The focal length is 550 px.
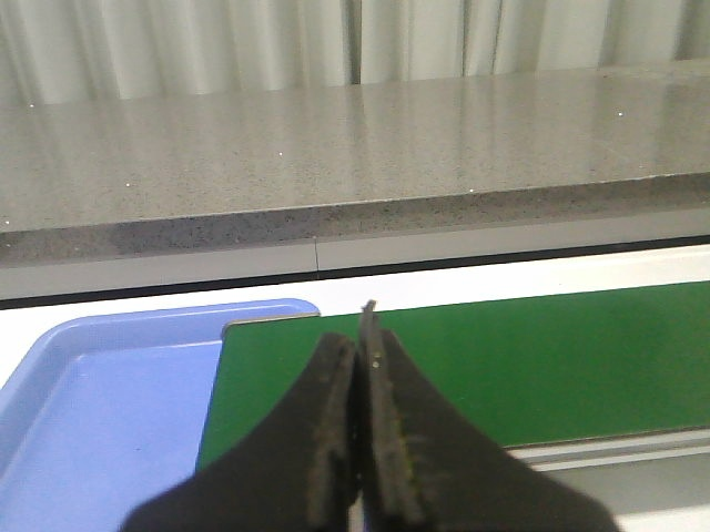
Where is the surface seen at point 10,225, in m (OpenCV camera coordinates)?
(-0.356, -0.019, 0.571)

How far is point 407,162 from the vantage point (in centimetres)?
68.9

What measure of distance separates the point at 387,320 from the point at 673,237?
16.11 inches

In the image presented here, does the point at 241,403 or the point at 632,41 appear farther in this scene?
the point at 632,41

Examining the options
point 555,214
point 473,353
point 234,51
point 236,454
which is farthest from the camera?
point 234,51

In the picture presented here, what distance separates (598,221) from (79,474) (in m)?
0.556

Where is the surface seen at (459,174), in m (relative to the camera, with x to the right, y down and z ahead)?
(0.122, -0.081, 0.639)

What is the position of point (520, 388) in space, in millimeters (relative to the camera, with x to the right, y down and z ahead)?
(107, 94, 356)

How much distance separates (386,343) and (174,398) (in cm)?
39.9

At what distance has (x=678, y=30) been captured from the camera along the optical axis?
3.776ft

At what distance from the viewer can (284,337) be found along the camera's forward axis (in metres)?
0.418

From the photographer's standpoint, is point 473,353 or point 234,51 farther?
point 234,51

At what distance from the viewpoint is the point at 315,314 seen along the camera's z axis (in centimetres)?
44.4

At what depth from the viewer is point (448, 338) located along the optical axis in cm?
40.5

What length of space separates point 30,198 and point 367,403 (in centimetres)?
66.5

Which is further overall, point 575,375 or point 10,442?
point 10,442

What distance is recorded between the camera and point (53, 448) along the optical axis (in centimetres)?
41.5

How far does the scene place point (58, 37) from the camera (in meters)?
1.063

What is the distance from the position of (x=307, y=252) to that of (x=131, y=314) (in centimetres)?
19.1

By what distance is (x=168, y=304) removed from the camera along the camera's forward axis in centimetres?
59.1

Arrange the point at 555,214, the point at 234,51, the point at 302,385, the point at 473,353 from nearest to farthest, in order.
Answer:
the point at 302,385
the point at 473,353
the point at 555,214
the point at 234,51

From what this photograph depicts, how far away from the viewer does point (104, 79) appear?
3.636 feet

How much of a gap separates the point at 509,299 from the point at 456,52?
0.825 meters
